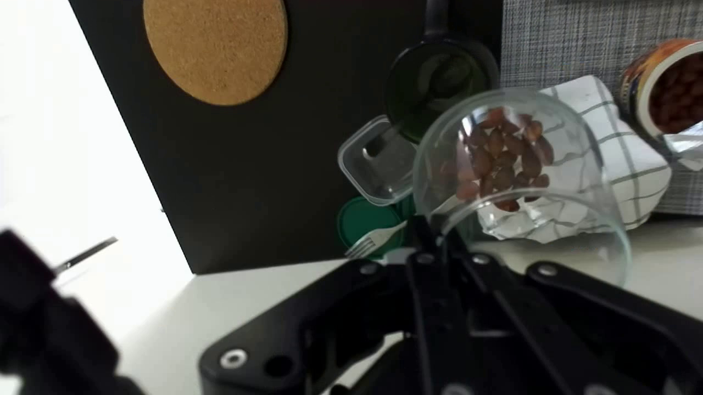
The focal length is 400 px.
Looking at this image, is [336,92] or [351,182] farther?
[351,182]

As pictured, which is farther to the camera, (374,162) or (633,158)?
(374,162)

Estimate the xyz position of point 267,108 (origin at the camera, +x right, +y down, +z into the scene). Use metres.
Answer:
(-0.108, -0.112, 0.499)

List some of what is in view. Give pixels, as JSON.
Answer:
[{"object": "glass cup", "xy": [511, 159]}]

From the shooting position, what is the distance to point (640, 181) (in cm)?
34.3

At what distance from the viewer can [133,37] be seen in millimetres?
510

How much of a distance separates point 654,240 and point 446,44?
313mm

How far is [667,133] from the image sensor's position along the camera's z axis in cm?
33.9

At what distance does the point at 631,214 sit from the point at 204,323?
1.666 feet

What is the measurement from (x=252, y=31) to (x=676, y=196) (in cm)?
48.5

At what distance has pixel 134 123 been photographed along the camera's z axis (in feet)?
1.842

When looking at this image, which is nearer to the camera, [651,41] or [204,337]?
[651,41]

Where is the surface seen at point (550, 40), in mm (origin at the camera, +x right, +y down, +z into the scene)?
(189, -154, 391)

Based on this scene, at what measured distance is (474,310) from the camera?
11.8 cm

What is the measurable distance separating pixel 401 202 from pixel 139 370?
14.96 inches

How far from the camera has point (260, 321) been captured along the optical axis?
0.318 ft

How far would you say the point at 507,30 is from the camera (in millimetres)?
398

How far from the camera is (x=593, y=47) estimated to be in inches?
15.12
